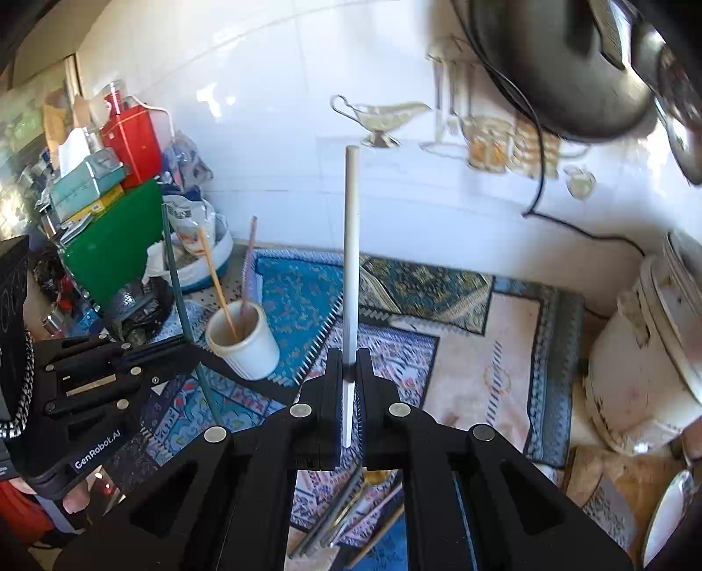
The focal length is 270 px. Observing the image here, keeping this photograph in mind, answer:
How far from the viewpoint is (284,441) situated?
0.06 m

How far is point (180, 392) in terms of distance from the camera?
37.4 centimetres

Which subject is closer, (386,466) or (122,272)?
(386,466)

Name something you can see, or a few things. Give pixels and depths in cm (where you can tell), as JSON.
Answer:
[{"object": "green chopstick", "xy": [176, 282]}, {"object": "white chopstick", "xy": [351, 246]}, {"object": "white rice cooker", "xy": [650, 360]}, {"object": "red box", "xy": [134, 141], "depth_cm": 39.7}, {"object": "white ribbed cup", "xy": [246, 347], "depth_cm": 32.7}]

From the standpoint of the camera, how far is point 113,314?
41.4 cm

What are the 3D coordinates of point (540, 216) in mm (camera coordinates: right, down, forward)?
(264, -99, 283)

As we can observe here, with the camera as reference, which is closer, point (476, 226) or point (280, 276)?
point (476, 226)

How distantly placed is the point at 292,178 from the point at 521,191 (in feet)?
1.16

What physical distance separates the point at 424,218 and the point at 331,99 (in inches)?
8.69

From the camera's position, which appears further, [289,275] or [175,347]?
[289,275]

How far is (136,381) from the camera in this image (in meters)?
0.11

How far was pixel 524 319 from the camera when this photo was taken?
374 millimetres

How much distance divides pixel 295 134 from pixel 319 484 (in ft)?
1.59

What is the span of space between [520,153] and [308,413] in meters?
0.36

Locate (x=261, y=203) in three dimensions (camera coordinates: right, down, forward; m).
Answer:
(-0.157, -0.168, 0.488)

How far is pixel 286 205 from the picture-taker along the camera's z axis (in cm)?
46.9

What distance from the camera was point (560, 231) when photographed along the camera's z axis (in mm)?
289

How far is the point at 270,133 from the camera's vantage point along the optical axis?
0.37 meters
